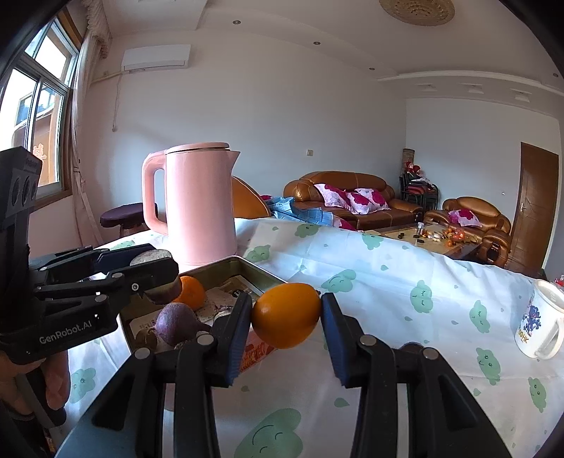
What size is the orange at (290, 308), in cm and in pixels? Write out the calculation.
Real size: about 4.0 cm
Opposite edges: (261, 339), (312, 287)
Size in pixels = sqrt((312 - 261)^2 + (339 - 287)^2) = 73 px
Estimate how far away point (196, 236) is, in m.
0.358
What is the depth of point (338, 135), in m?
2.977
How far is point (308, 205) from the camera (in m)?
2.199
